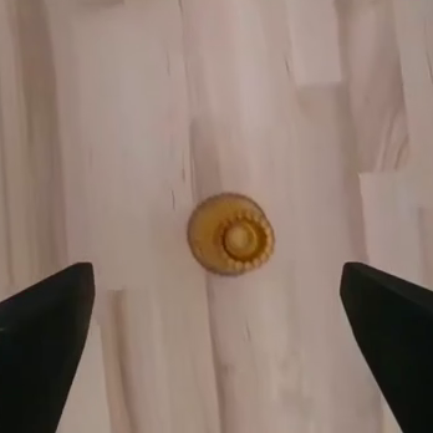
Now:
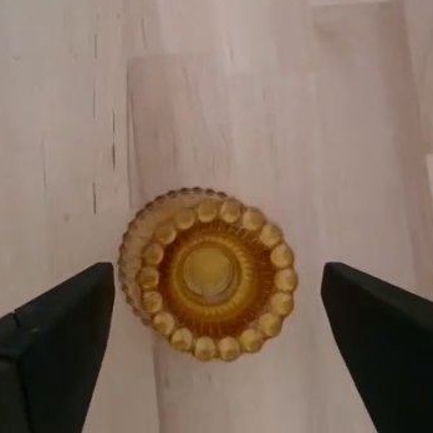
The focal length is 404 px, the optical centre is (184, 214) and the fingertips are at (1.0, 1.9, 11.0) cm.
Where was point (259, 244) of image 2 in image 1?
[260, 226]
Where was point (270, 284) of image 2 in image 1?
[264, 242]
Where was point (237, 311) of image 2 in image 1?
[251, 252]
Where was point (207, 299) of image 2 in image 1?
[239, 248]
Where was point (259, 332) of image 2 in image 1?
[260, 260]
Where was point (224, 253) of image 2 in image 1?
[245, 229]
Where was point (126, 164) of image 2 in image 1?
[190, 179]
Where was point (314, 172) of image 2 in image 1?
[294, 184]
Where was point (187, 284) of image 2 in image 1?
[234, 244]
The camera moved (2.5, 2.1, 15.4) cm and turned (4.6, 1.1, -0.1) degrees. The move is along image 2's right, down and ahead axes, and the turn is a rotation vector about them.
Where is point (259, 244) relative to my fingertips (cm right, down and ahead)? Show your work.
In image 1: (260, 226)
Lens distortion: small, but there's too little parallax to triangulate reliably
Depth by eye: about 9.7 cm
Right of the camera = (x - centre x) * depth / focal length = (259 - 184) * 9.7 / 404 = 1.8 cm
Down from the camera = (y - centre y) * depth / focal length = (244 - 214) * 9.7 / 404 = 0.7 cm
Offset = (right, down, depth) - fingertips = (1.8, 0.7, 9.7) - (1.0, 1.9, 11.0) = (0.8, -1.2, -1.3) cm
Is that point where the fingertips would close? maybe
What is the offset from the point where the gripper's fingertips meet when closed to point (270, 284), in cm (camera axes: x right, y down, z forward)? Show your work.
In image 1: (264, 242)
Lens distortion: small, but there's too little parallax to triangulate reliably
Depth by eye: about 9.7 cm
Right of the camera = (x - centre x) * depth / focal length = (270 - 184) * 9.7 / 404 = 2.1 cm
Down from the camera = (y - centre y) * depth / focal length = (284 - 214) * 9.7 / 404 = 1.7 cm
Offset = (right, down, depth) - fingertips = (2.1, 1.7, 9.7) - (1.0, 1.9, 11.0) = (1.1, -0.2, -1.3) cm
Is that point where the fingertips would close? yes
